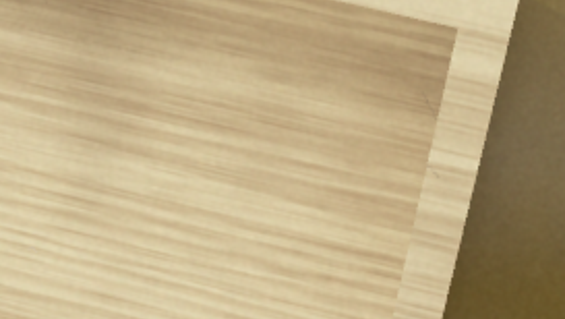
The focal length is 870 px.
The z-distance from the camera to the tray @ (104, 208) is fifteen centimetres.
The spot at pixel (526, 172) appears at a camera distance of thirteen centimetres.
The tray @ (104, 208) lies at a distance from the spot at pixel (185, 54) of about three centimetres.
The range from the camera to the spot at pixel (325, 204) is fourteen centimetres.
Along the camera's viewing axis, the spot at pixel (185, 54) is fourteen centimetres out.
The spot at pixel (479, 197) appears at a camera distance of thirteen centimetres.
